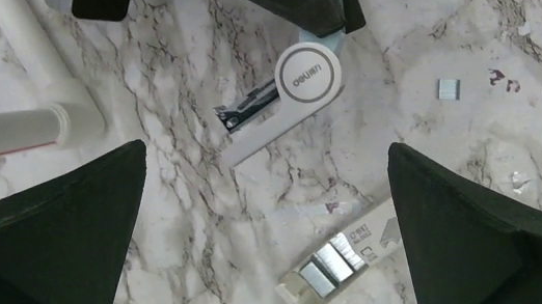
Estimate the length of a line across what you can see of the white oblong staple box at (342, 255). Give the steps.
True size ≈ 3.1 cm
Endpoints: (329, 239), (358, 276)
Apparent size = √((358 - 329)² + (276 - 239)²) = 47 px
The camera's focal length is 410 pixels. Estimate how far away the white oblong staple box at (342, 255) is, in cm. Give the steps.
Distance = focal length · true size / apparent size = 410 · 3.1 / 47 = 27.0 cm
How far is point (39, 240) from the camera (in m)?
0.085
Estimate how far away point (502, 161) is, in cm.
25.7
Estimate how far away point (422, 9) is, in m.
0.266
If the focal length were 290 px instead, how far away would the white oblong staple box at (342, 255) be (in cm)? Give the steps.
Distance = focal length · true size / apparent size = 290 · 3.1 / 47 = 19.1 cm
